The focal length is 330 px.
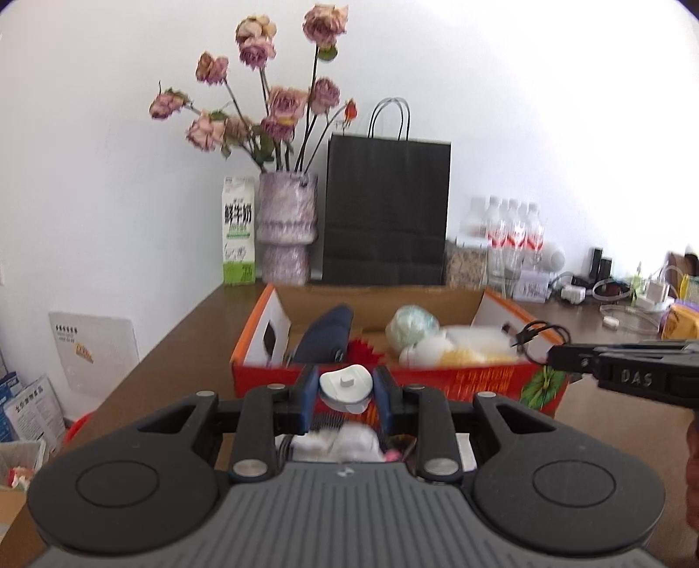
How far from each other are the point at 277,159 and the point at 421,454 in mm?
629

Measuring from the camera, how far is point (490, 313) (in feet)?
1.487

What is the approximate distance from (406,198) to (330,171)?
0.546ft

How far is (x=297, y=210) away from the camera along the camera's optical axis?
639 mm

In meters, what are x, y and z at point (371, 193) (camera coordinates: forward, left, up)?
(0.645, -0.050, 0.201)

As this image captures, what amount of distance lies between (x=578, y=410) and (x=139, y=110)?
3.607 ft

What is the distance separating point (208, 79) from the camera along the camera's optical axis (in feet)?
1.584

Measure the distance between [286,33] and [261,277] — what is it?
24.59 inches

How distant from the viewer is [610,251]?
79.7 cm

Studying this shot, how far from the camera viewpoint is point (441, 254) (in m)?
0.668

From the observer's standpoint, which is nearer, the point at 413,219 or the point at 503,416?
the point at 503,416

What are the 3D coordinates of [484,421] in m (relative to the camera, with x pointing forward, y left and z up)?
(0.079, -0.038, -0.036)

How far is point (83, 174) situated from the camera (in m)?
0.687

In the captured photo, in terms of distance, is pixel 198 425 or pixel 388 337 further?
pixel 388 337

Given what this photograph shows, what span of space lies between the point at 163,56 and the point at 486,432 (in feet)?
3.329

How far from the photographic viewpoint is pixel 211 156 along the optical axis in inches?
27.78

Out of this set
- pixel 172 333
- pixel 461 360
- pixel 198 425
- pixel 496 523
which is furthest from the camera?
pixel 172 333

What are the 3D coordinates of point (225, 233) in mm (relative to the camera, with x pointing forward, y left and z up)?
(659, 260, 127)

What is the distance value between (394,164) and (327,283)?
284mm

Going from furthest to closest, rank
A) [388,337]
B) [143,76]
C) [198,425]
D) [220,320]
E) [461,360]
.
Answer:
[143,76]
[220,320]
[388,337]
[461,360]
[198,425]

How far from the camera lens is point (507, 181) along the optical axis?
738 millimetres

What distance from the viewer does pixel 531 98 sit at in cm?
67.0

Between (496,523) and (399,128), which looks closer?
(496,523)
